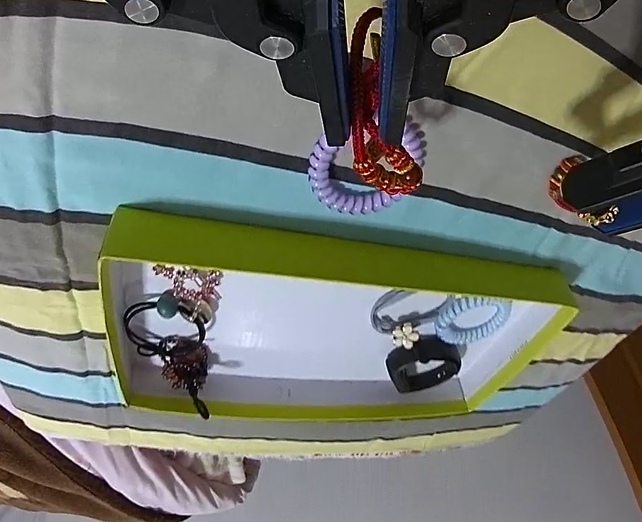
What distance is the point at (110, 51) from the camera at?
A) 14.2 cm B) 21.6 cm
A) 14.2 cm
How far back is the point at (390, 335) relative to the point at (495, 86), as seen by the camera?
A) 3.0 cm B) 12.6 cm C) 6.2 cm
B) 12.6 cm
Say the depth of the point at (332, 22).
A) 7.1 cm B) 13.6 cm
A) 7.1 cm
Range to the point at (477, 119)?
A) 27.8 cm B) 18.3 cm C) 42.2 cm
B) 18.3 cm
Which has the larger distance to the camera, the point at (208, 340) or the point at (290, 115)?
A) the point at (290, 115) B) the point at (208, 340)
B) the point at (208, 340)
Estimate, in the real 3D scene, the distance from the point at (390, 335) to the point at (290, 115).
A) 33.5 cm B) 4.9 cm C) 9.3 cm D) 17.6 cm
D) 17.6 cm
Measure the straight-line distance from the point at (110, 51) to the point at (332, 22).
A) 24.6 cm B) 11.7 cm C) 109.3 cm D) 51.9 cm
B) 11.7 cm
